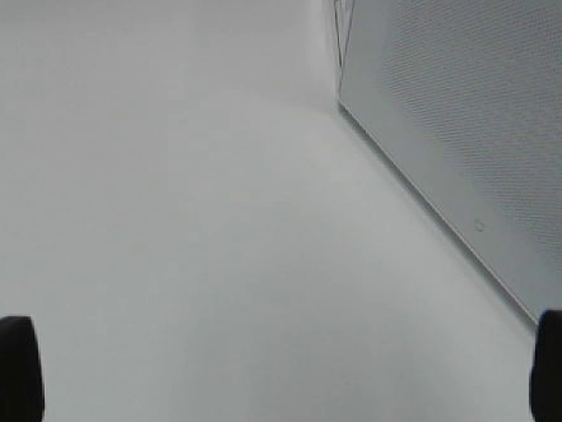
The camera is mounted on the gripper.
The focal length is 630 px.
Relative to the camera, is the spot at 186,383 nearer than the spot at 9,137? Return JSON.
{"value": true}
Find the depth of the spot at 128,274. Give it in cm. Roughly is fine. Return JSON.
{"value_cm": 40}
what is distance of the spot at 238,110 to the camera
Give it in cm. Roughly is fine. Return JSON.
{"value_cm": 51}
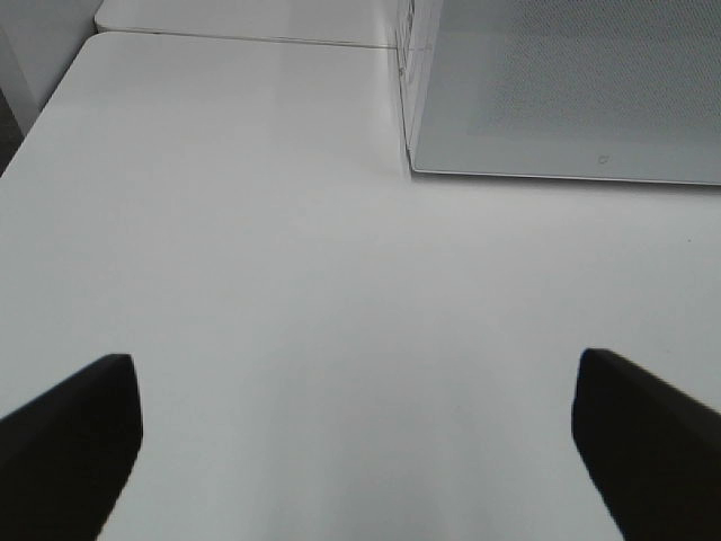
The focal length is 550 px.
Relative to the camera, is the spot at 68,418 nearer than the spot at 331,503? Return JSON.
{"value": true}
Find the depth of the spot at 238,495. Give it in cm. Roughly is fine. Return JSON.
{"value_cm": 32}
what is distance of the spot at 248,460 to the camera
Give it in cm. Roughly is fine. Return JSON.
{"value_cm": 33}
